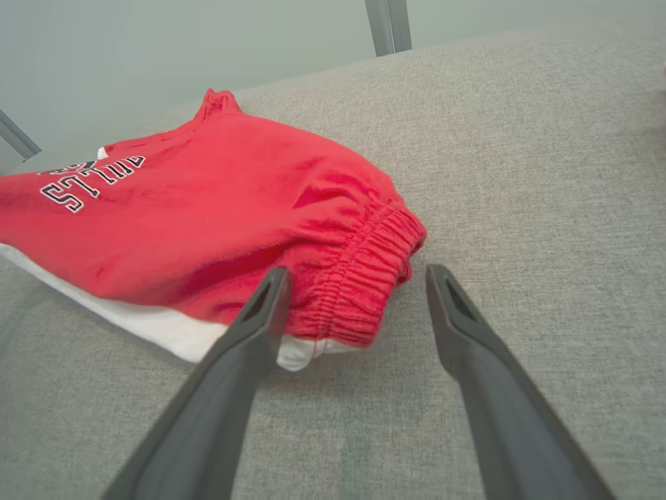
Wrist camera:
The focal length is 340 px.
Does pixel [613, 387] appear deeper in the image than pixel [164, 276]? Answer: no
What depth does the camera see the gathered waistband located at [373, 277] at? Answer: 12.8 centimeters
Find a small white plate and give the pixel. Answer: This image doesn't seem to have a small white plate in it.
